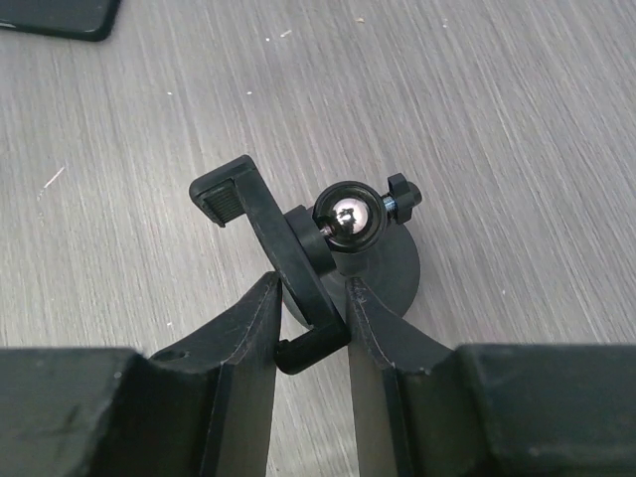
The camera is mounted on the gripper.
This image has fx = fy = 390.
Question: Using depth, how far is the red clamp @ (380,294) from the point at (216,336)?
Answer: I'd need a view that shows the red clamp, and this one doesn't.

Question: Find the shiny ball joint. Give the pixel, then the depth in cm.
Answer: (350,219), 13.5 cm

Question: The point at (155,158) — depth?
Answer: 33.7 cm.

